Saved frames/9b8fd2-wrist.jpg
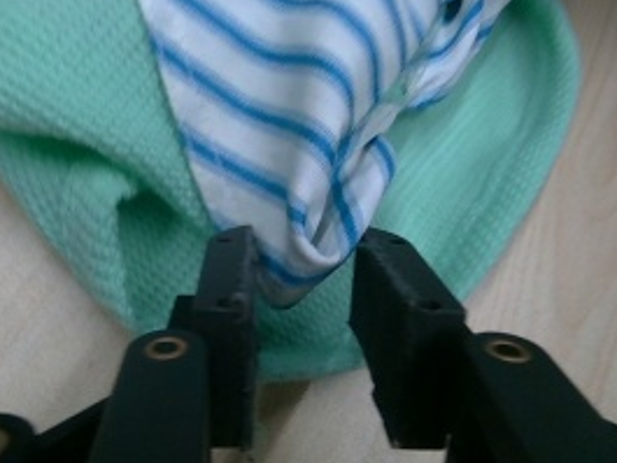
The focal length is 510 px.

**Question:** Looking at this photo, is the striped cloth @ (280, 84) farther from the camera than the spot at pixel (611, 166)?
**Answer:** No

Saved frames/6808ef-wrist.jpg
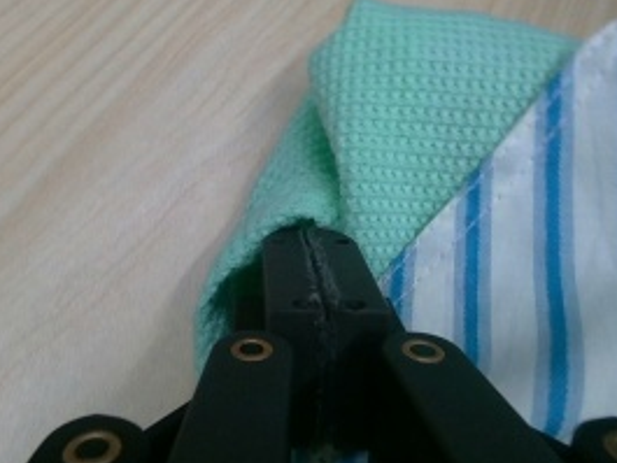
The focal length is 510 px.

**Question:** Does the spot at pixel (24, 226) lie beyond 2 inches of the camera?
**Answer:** Yes

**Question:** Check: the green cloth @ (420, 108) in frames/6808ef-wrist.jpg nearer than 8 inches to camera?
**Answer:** Yes

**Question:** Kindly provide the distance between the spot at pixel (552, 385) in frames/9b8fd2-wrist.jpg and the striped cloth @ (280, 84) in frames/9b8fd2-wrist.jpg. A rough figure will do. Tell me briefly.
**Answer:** roughly 3 inches

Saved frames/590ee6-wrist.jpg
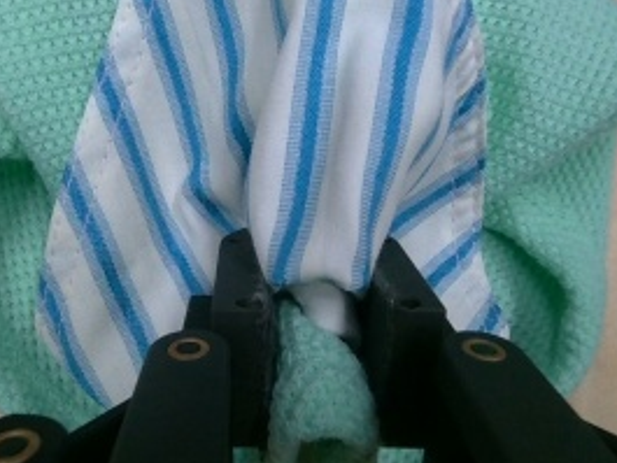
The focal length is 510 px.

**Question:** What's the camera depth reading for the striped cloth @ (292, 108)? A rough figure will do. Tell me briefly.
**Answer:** 3 inches from the camera.

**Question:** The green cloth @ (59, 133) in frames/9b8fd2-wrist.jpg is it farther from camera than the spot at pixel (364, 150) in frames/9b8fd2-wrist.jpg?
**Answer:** No

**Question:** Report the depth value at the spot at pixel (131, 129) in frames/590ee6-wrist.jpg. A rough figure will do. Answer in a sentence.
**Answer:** I'd say 4 inches.

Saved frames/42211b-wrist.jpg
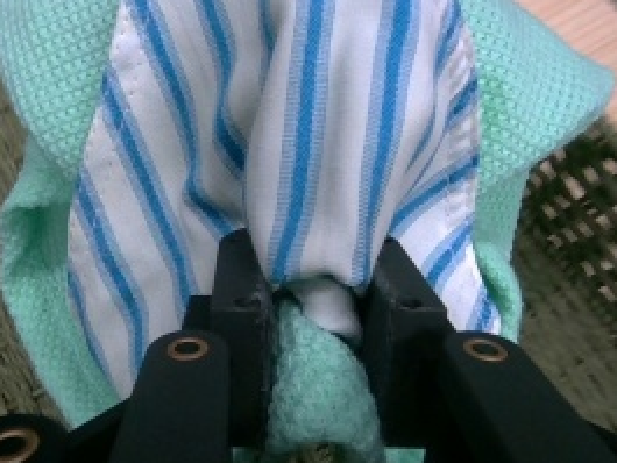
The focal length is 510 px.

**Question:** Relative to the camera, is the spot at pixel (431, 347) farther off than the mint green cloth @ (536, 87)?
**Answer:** No

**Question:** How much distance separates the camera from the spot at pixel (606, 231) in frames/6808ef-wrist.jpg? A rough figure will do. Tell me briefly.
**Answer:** 4 inches from the camera.

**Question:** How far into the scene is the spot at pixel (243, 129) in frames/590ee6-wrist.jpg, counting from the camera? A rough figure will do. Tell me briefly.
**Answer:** Roughly 4 inches.

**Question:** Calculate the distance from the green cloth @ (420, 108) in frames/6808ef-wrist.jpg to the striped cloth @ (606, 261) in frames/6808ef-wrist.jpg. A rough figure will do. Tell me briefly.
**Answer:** Somewhere around 2 inches.

